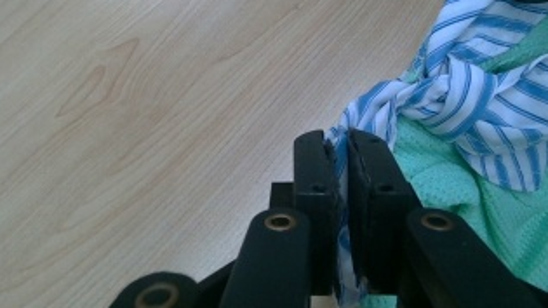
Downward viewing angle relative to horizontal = 69 degrees
